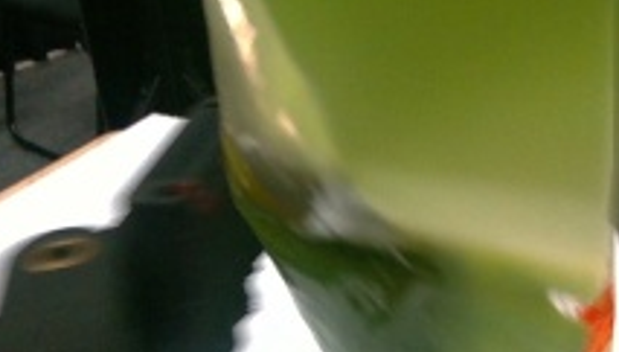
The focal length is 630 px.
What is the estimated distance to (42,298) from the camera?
0.220 ft

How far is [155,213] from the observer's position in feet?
0.251

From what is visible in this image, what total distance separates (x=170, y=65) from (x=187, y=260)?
4.703ft

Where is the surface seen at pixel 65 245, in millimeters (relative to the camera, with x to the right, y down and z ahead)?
(-27, 8, 75)

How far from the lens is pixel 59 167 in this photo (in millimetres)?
549

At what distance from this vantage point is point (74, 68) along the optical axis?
2.378 meters

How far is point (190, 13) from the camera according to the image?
1418 millimetres

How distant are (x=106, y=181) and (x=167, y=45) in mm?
959

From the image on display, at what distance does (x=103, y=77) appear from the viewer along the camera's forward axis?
1490mm

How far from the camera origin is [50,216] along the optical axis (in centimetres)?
49.0

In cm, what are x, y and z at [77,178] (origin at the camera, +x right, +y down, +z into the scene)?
(-18.4, 0.1, 53.2)

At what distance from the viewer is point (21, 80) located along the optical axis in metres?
2.317

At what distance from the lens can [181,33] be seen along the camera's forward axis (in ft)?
4.705

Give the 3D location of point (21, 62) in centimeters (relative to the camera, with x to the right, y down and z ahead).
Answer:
(-102.2, -41.3, 236.1)
